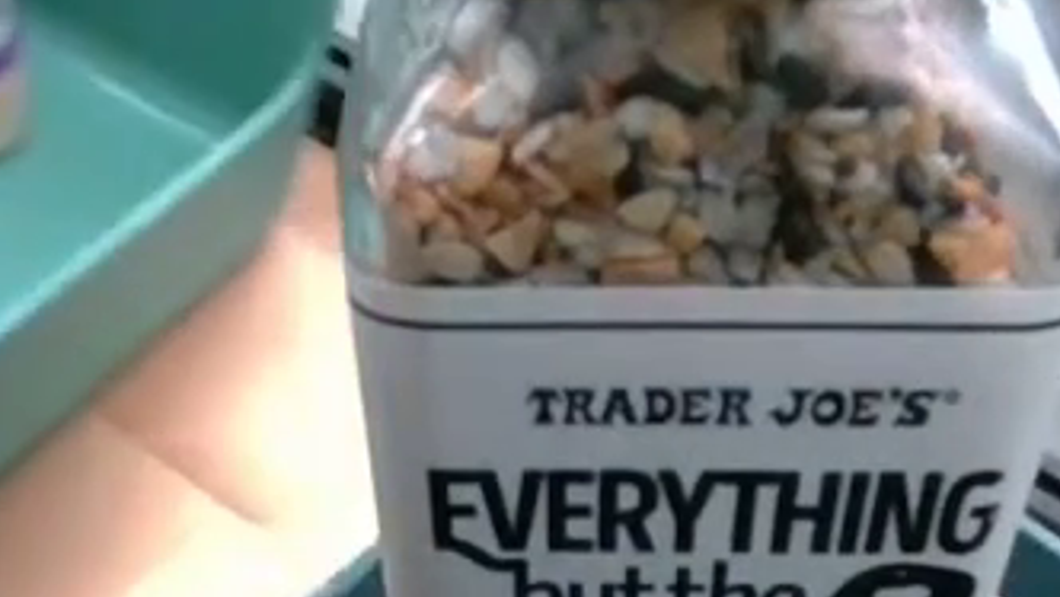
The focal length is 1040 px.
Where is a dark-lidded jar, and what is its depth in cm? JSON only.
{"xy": [729, 167], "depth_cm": 5.2}
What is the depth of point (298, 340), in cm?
23.8
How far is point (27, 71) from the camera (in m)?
0.27
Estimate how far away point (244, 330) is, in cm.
23.6
